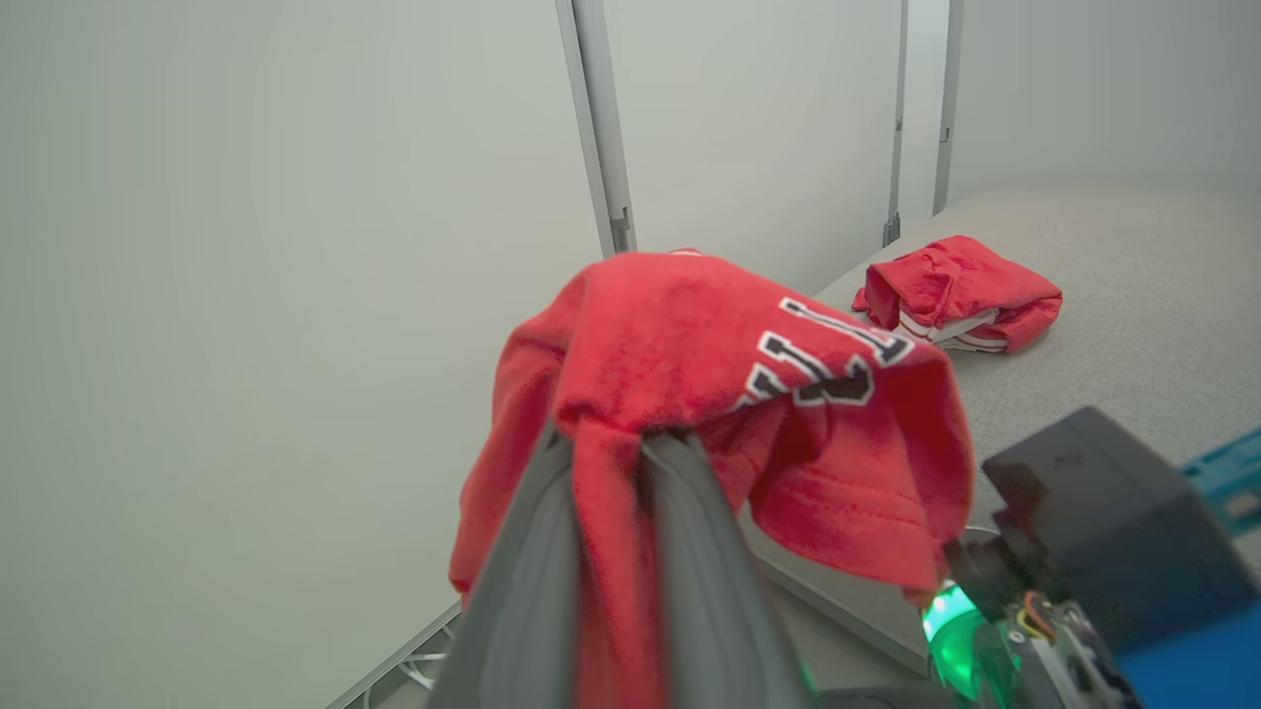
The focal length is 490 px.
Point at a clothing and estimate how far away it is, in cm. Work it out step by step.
Position in the image: (952, 296)
Opposite edges: (879, 264), (1045, 329)
Span in the image = √((1045 - 879)² + (329 - 264)²) = 178 px
Physical span ≈ 16.2 cm
Depth = focal length × physical span / span in the image = 490 × 16.2 / 178 = 44.6 cm
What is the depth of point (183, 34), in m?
0.360
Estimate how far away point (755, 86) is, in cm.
87.9
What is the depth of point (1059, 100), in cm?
109.0
